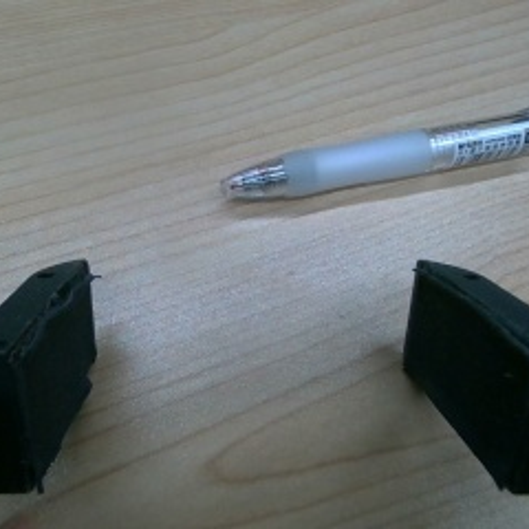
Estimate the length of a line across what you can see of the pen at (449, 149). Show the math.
True size ~ 1.1 cm
Opposite edges: (445, 127), (453, 168)
Size in the image = sqrt((453 - 445)**2 + (168 - 127)**2) = 42 px
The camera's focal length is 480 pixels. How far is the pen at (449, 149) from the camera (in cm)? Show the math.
Distance from the camera = focal length * true size / size in the image = 480 * 1.1 / 42 = 12.6 cm
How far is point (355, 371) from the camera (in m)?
0.11
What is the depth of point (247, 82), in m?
0.15
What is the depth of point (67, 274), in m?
0.09
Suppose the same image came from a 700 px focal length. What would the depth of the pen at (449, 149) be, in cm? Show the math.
Distance from the camera = focal length * true size / size in the image = 700 * 1.1 / 42 = 18.3 cm
